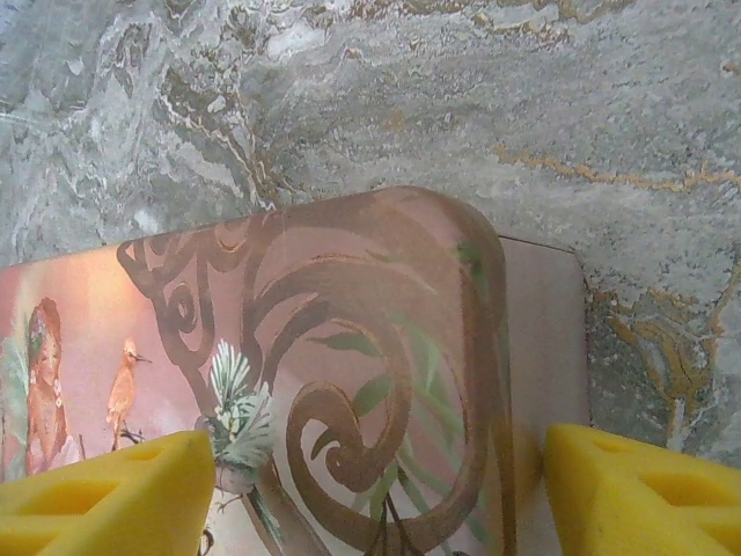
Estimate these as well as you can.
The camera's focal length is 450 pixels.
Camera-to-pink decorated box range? 7.4 centimetres
